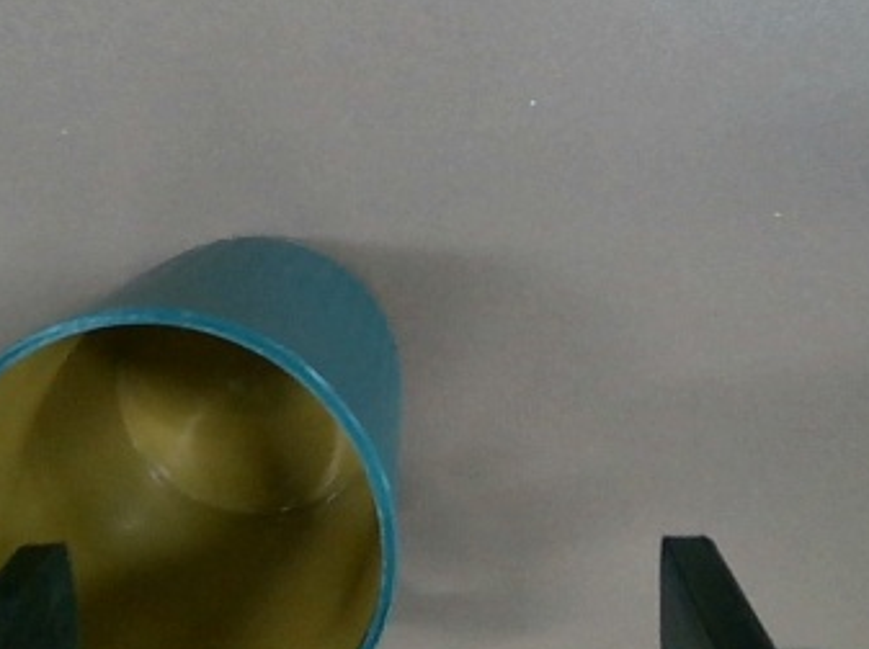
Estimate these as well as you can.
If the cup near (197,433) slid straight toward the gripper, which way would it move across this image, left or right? Right.
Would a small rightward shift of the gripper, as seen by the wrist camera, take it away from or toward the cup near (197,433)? Away from.
